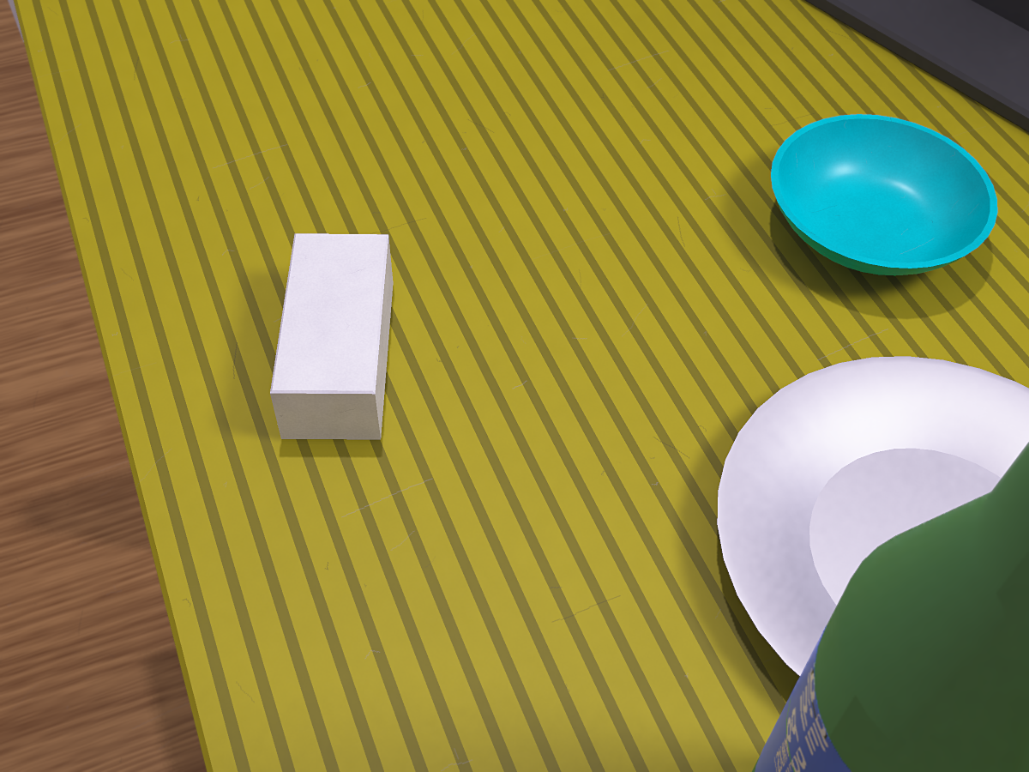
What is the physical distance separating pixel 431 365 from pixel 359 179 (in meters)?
0.111

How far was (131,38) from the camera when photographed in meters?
0.576

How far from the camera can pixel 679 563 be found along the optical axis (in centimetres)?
40.2

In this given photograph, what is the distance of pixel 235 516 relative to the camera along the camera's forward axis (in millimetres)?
410

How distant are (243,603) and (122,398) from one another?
103 mm

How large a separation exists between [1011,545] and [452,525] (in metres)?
0.242

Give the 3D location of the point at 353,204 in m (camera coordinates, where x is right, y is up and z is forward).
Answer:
(-0.070, 0.079, 0.507)

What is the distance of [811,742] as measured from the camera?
0.257 meters

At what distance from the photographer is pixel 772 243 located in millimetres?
497

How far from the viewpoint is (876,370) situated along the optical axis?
43.6 cm

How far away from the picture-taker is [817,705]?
0.251 m

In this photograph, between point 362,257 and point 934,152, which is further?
point 934,152

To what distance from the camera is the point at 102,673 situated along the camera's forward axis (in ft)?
3.924

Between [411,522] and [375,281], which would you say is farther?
[375,281]

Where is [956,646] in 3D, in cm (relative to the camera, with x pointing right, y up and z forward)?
(7.8, -4.6, 20.7)

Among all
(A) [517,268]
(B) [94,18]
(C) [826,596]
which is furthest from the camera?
(B) [94,18]

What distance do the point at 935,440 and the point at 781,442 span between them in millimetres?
60
